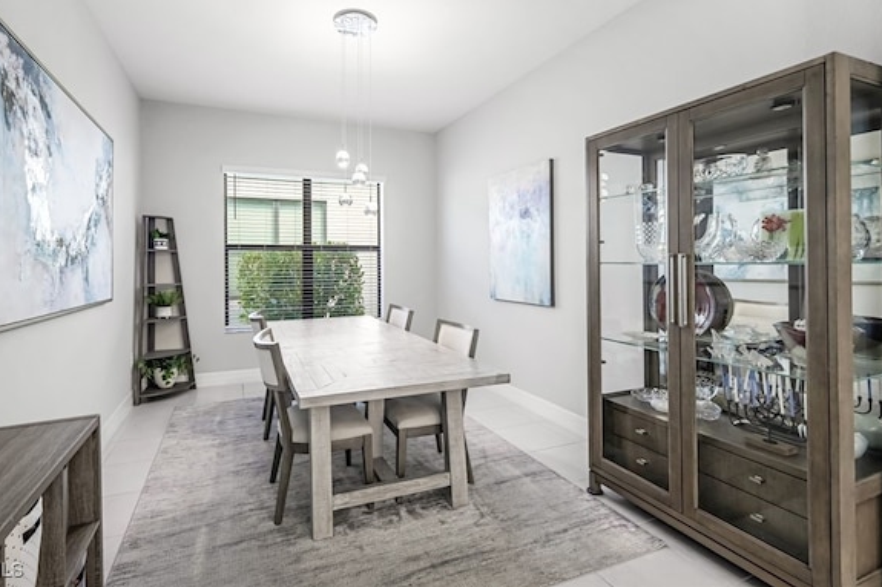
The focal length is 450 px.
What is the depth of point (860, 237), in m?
1.599
